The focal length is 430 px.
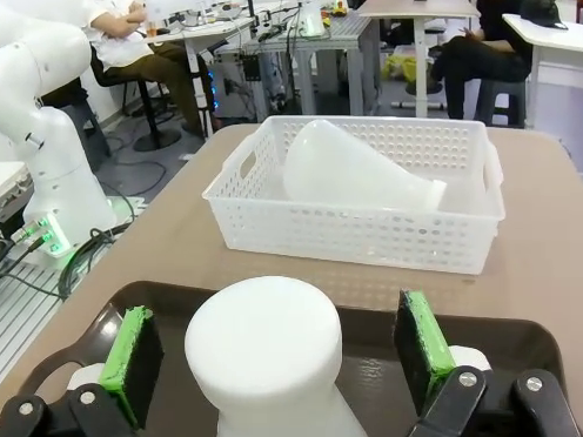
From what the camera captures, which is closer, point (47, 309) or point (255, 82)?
point (47, 309)

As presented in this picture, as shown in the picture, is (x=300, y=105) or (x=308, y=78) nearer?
(x=308, y=78)

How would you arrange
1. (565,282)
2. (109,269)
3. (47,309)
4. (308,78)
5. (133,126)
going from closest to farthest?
(565,282) < (109,269) < (47,309) < (308,78) < (133,126)

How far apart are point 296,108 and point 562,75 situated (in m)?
2.698

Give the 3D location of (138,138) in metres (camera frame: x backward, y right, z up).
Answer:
(-3.310, -1.260, 0.664)

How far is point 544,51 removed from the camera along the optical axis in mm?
1270

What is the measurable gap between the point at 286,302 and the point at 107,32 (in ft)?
9.344

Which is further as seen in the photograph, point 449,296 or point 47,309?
point 47,309

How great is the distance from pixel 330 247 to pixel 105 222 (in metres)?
0.515

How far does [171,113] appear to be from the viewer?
12.085 feet

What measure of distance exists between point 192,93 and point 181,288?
8.309ft

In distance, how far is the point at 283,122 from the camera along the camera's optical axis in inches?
22.29

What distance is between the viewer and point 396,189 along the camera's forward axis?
432mm

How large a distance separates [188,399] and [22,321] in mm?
461

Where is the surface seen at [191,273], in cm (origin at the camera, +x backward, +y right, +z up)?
(-44.0, -10.6, -5.8)

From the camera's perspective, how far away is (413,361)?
0.115 meters

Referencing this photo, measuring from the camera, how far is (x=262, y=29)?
2275mm

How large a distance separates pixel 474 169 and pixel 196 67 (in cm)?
214.2

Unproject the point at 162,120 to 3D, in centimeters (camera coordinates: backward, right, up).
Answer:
(-356.7, -112.9, 86.6)

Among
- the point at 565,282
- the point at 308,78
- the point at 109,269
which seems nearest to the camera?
the point at 565,282

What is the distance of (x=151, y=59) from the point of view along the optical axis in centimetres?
254.5

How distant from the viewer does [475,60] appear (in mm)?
2234

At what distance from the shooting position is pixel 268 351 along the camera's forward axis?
0.125 metres
